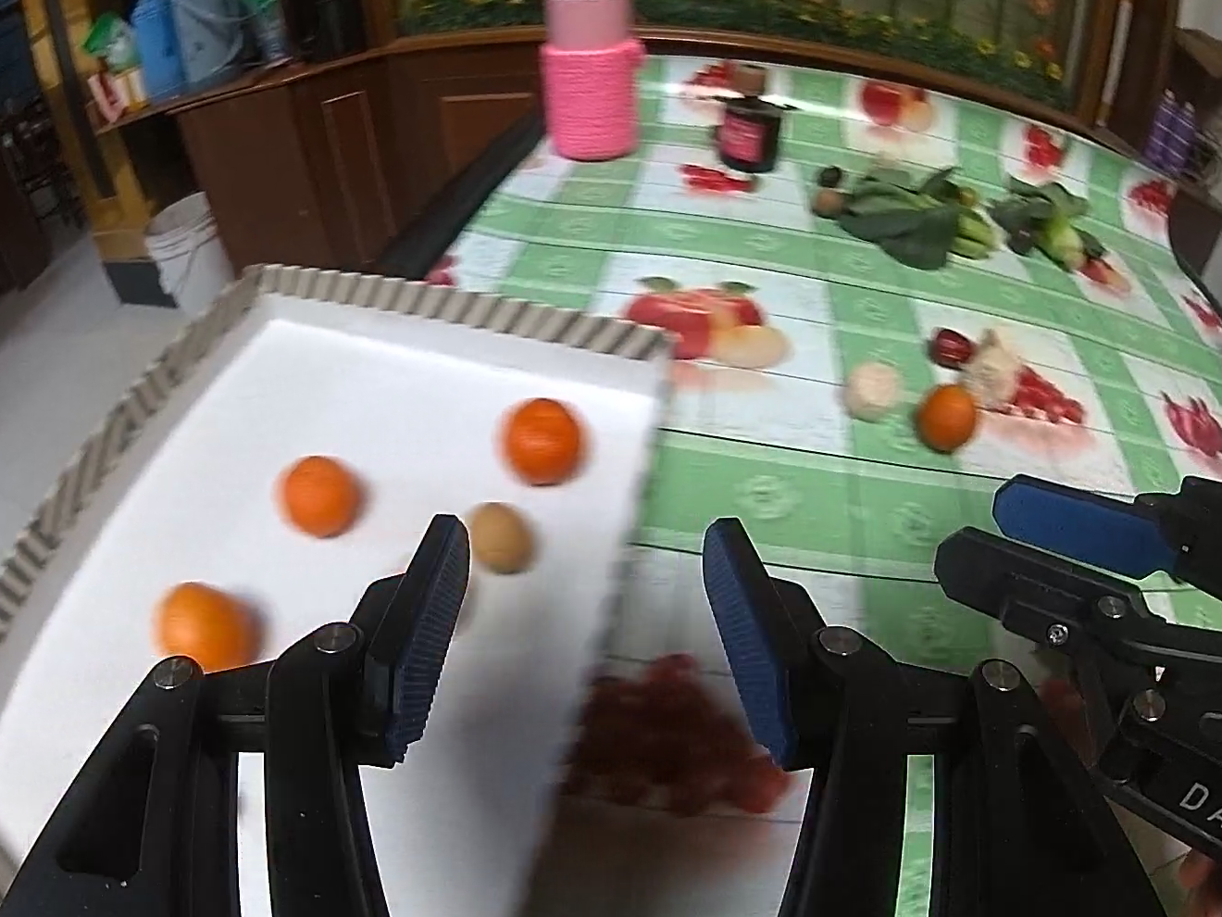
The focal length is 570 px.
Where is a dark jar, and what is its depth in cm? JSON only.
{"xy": [747, 135], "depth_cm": 42.5}
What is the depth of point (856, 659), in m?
0.071
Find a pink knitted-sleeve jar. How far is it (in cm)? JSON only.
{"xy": [588, 85], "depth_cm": 41.0}
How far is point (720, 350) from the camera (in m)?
0.286
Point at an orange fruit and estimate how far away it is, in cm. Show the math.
Location: (542, 432)
Edges: (542, 398), (542, 484)
Span in pixels = 484 - 398 = 86 px
Physical span: about 3.2 cm
Depth = focal length * physical span / span in pixels = 570 * 3.2 / 86 = 21.2 cm
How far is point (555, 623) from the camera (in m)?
0.178
